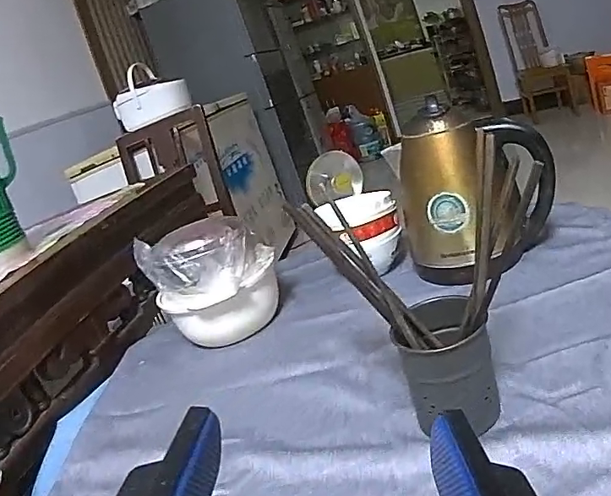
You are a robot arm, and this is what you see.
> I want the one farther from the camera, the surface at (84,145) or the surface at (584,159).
surface at (584,159)
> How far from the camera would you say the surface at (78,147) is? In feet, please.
7.5
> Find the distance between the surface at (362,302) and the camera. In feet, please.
2.3
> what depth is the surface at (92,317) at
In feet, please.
2.5
